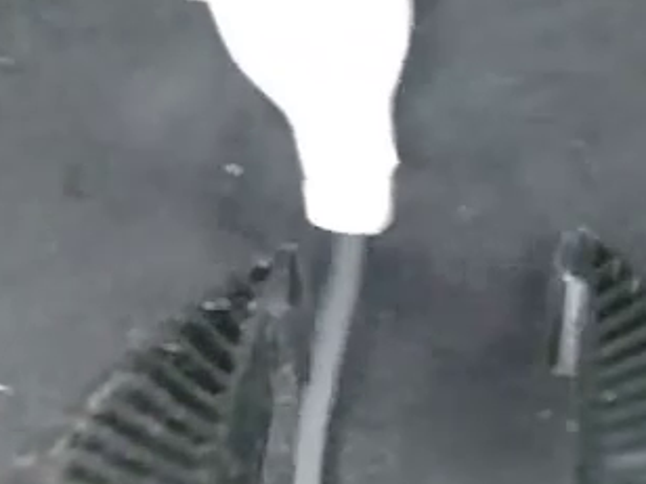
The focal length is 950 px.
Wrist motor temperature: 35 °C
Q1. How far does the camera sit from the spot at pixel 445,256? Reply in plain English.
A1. 129 mm or so.

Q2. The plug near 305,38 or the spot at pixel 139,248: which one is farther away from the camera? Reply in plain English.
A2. The spot at pixel 139,248 is further away.

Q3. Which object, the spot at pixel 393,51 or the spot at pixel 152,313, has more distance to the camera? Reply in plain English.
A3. The spot at pixel 152,313 is the more distant one.

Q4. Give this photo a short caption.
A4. White object with a cord between gripper fingers

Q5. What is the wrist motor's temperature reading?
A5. 35 °C

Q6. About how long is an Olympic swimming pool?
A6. An Olympic swimming pool is 50 metres long.

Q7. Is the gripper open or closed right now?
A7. The gripper is open, with a wide gap between its two fingers.

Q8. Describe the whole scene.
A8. Two dark, ribbed gripper fingers reach in from the bottom of the view over a dull grey surface. A bright white object that narrows toward one end comes in from the top, and a pale grey cord runs from it down between the fingers. A few small light specks are scattered on the surface.

